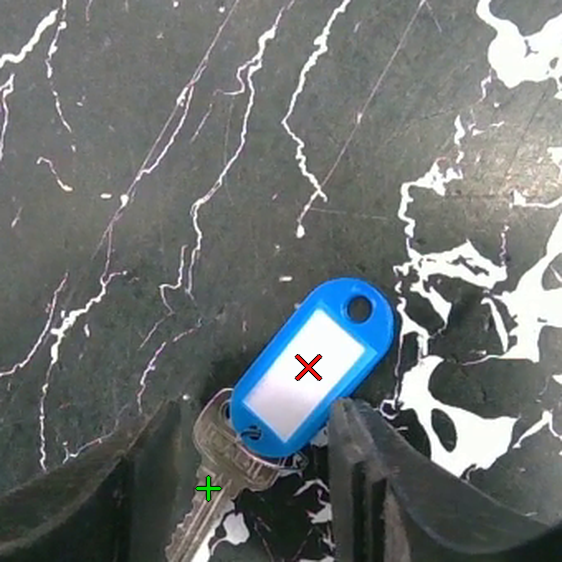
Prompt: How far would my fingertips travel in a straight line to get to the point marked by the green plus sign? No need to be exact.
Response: 3 cm

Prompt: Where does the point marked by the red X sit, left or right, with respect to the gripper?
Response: right

